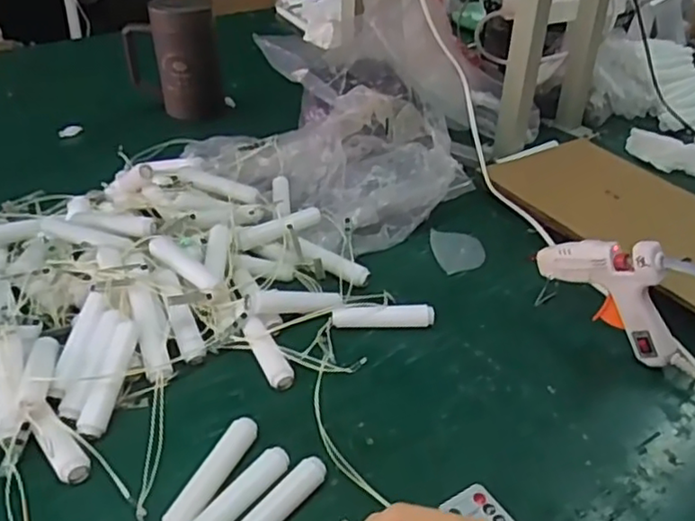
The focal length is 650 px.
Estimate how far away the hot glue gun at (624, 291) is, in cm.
57.2
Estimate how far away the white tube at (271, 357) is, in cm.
52.8
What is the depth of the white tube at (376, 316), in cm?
58.3
